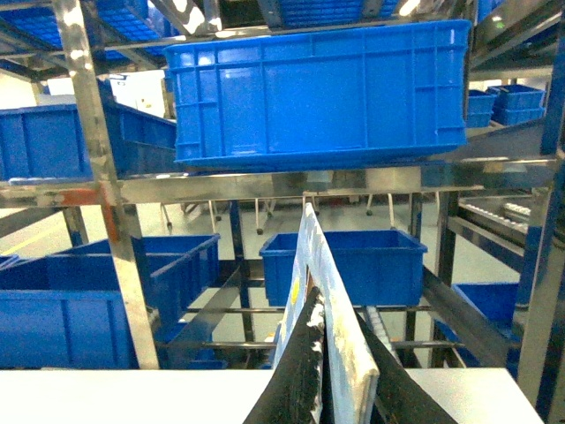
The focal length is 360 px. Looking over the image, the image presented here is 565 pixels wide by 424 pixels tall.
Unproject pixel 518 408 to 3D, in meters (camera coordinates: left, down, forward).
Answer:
(-0.330, 0.274, 0.514)

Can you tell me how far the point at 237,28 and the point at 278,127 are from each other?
2.014 feet

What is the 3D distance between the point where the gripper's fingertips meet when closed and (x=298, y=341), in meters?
0.027

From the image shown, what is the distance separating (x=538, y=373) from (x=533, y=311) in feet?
0.375

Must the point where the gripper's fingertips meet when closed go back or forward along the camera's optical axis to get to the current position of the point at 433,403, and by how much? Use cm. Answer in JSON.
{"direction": "back", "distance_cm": 3.7}

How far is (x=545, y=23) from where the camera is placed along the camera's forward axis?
0.700 m

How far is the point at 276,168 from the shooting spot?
0.521 m

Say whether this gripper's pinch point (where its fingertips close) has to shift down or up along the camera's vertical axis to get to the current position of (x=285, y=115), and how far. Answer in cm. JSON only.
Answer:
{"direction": "up", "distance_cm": 16.3}

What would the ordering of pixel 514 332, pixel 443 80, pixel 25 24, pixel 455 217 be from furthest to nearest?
1. pixel 455 217
2. pixel 25 24
3. pixel 514 332
4. pixel 443 80

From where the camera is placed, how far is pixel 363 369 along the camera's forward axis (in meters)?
0.068

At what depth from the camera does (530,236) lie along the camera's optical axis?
55.7cm

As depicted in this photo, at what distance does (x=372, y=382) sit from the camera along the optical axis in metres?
0.066

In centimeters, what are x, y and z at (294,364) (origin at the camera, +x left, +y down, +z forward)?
(-0.1, 2.8, 6.9)

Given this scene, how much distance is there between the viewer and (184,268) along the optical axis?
3.305 feet

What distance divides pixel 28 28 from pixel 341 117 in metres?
0.919

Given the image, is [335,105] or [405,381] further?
[335,105]

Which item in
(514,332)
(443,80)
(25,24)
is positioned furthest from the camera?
(25,24)

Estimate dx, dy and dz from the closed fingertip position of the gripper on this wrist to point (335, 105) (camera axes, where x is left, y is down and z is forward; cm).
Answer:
(-4.9, -17.5, 36.9)

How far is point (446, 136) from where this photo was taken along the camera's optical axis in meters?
0.465

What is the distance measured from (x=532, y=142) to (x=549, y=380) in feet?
1.385

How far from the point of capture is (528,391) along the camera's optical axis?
1.991 feet

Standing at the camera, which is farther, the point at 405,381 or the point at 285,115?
the point at 285,115

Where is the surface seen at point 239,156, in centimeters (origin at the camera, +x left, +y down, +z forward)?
(7.0, -8.6, 48.2)

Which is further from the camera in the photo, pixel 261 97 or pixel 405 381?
pixel 261 97

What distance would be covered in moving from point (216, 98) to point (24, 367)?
69.3 cm

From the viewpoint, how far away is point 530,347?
22.93 inches

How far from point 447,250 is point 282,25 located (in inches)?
34.56
